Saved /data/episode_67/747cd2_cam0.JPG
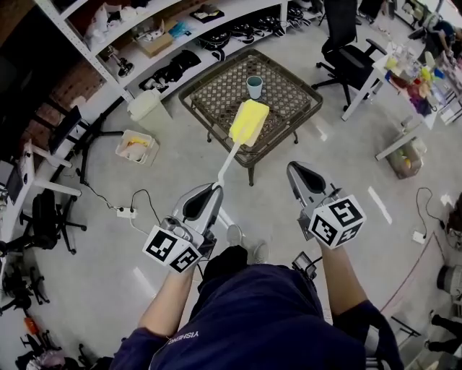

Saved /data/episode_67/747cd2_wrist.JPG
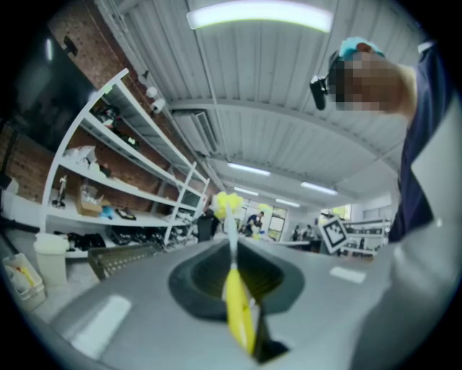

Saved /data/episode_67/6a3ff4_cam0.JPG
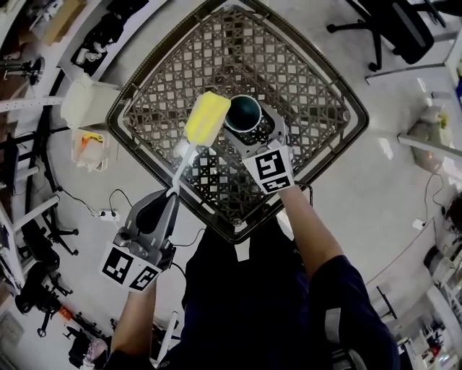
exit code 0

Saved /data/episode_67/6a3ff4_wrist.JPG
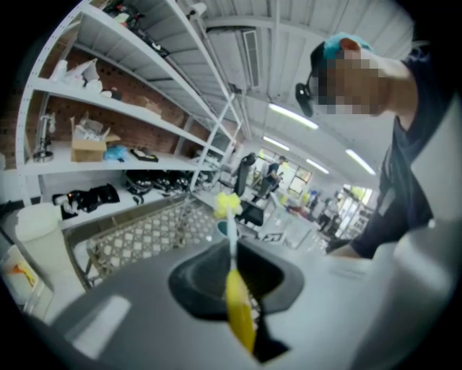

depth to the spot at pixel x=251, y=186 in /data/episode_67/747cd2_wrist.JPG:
4.96 m
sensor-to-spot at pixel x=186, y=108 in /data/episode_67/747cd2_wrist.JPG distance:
1.80 m
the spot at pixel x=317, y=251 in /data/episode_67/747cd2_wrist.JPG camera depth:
0.16 m
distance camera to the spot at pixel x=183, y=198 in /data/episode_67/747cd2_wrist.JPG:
3.07 m
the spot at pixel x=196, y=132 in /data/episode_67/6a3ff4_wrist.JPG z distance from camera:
2.16 m
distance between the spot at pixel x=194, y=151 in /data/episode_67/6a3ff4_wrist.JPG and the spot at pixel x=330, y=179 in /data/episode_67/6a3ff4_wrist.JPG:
6.67 m
